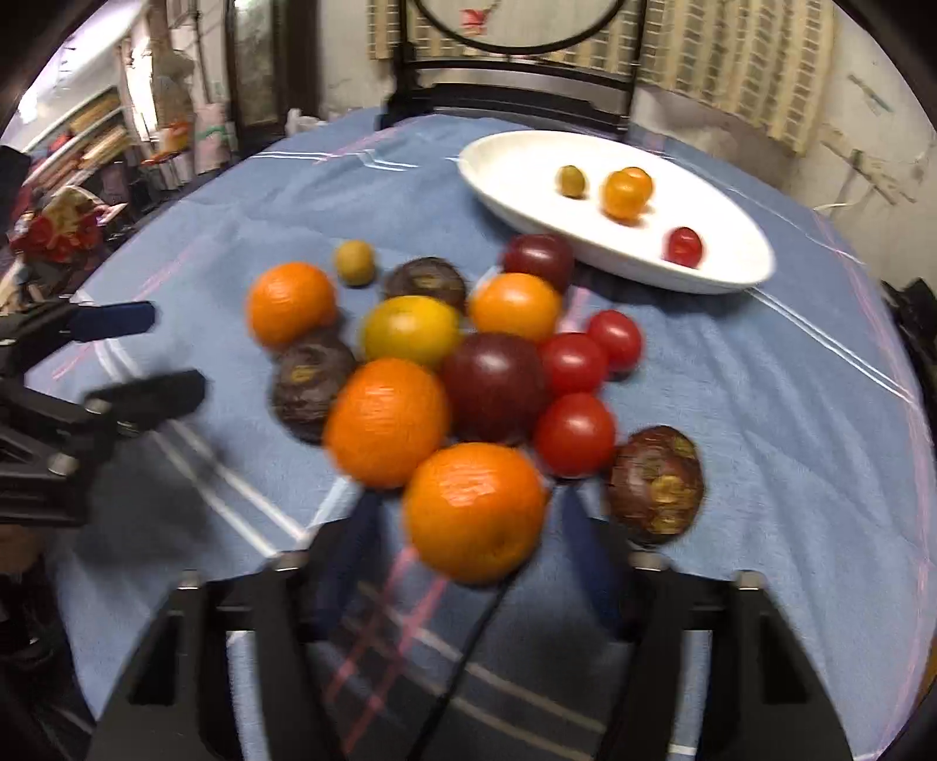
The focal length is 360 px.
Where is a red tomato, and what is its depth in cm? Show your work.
Pixel: (574, 437)
Edges: (543, 460), (609, 413)
Apparent span = √((609 - 543)² + (460 - 413)²) = 81 px
Real span ≈ 2.8 cm
Depth = focal length · real span / apparent span = 360 · 2.8 / 81 = 12.4 cm
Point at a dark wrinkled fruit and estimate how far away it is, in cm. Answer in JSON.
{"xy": [655, 482], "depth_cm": 10.7}
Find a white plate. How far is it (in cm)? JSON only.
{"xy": [509, 167], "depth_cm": 26.5}
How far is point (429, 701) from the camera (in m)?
0.081
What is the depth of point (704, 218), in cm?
24.5
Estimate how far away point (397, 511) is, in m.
0.119
